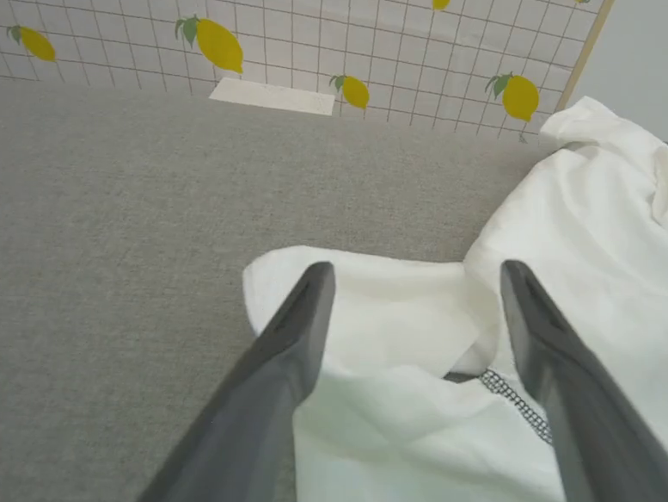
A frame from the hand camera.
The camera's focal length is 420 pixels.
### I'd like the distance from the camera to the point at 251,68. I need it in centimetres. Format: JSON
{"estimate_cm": 79.4}

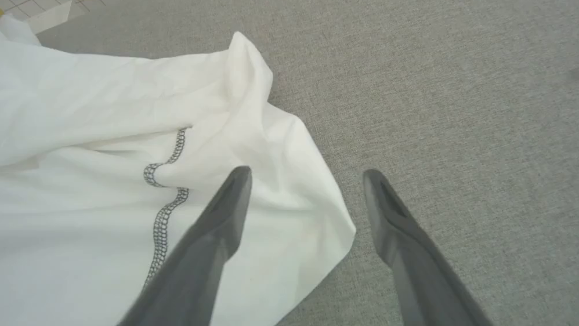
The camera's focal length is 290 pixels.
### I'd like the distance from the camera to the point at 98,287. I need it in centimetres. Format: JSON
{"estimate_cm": 16.3}

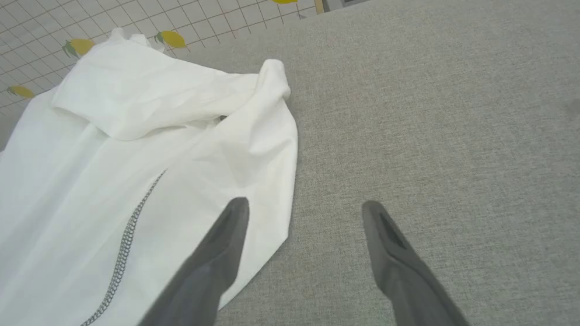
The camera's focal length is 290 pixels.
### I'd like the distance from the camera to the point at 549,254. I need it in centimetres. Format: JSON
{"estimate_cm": 13.9}

